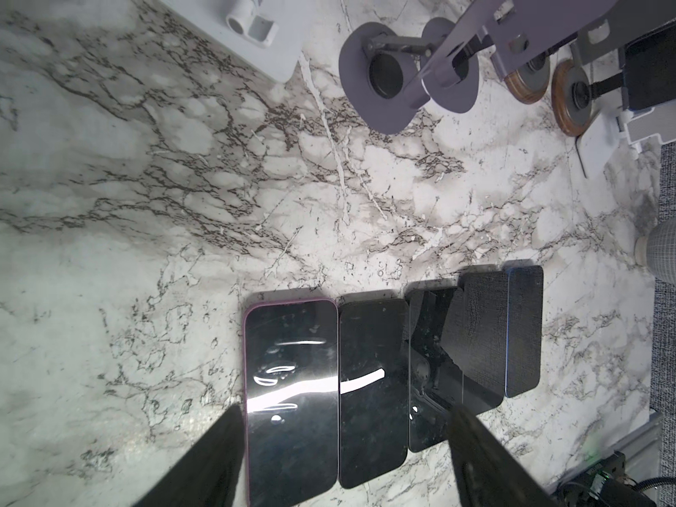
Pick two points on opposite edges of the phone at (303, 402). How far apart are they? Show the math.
Actual size ≈ 7.2 cm
Edge pixels: (245, 404), (338, 402)
Apparent size = √((338 - 245)² + (404 - 402)²) = 93 px
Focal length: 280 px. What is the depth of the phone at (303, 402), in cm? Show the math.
Distance = focal length × actual size / apparent size = 280 × 7.2 / 93 = 21.7 cm
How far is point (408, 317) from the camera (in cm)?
26.0
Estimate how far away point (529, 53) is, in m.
0.234
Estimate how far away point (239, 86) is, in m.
0.195
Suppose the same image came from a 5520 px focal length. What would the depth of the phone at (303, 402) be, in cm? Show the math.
Distance = focal length × actual size / apparent size = 5520 × 7.2 / 93 = 427.4 cm
